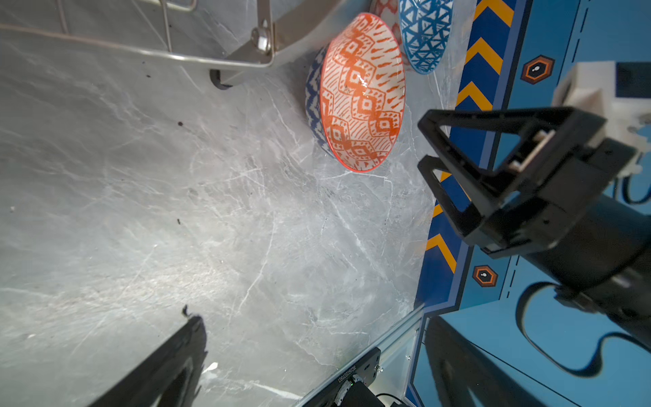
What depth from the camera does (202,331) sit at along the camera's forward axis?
0.293 feet

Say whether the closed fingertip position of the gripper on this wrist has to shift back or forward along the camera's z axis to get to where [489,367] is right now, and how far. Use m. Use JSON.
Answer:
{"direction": "back", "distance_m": 0.027}

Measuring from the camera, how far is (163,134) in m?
0.15

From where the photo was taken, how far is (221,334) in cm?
21.2

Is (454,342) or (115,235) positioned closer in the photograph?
(454,342)

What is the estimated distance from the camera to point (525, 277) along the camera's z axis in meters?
0.45

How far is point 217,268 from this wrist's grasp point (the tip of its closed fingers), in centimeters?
13.3

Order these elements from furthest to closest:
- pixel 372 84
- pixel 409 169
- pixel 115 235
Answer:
pixel 409 169 → pixel 372 84 → pixel 115 235

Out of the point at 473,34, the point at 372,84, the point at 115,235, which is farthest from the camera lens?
the point at 473,34

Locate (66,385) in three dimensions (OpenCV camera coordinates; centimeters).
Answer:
(-15.9, 11.1, 14.5)

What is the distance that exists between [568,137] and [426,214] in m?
0.38

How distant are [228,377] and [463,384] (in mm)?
230

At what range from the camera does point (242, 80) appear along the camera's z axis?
0.15m

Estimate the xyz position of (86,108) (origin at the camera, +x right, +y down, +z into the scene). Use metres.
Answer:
(-0.127, -0.047, 0.126)

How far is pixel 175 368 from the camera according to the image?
0.07 m

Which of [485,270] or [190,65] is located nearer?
[190,65]

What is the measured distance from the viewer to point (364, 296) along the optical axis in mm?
376

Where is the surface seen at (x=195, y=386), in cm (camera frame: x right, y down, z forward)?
(-4.5, 6.5, 8.4)

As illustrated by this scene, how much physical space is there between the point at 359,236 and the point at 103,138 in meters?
0.28

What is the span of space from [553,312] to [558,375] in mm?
109

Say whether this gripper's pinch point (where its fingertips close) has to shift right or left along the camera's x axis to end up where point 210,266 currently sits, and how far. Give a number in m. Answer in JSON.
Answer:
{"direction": "left", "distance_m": 0.088}

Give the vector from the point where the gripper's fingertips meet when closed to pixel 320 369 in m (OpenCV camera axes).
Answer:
(0.006, 0.182, 0.241)

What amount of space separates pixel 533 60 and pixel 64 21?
642 millimetres

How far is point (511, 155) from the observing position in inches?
5.26

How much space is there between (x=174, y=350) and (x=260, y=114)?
0.17 meters

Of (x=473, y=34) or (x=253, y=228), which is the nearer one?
(x=253, y=228)

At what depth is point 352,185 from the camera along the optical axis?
11.57 inches
